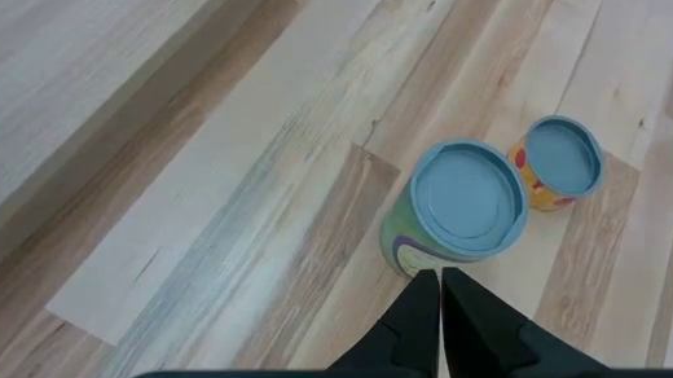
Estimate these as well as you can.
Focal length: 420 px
<question>Figure out the distance from the fingertips to the orange can. Use centimeters.</question>
<answer>Around 23.3 centimeters</answer>
